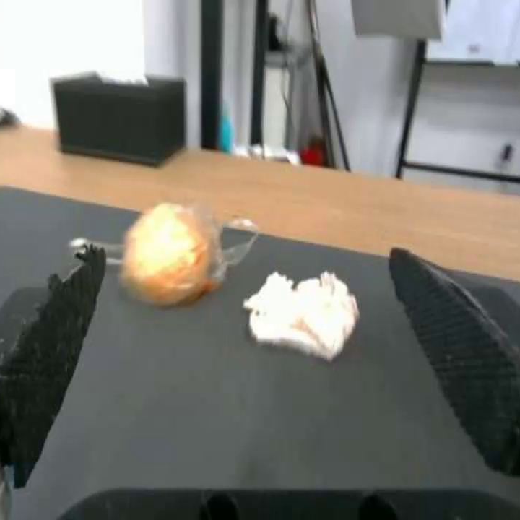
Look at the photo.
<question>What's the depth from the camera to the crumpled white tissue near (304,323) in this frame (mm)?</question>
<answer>It's about 266 millimetres away.</answer>
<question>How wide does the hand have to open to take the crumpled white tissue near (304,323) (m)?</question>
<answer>Looks like 0.059 metres.</answer>
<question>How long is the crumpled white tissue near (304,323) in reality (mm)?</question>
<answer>I make the crumpled white tissue near (304,323) about 89 millimetres.</answer>
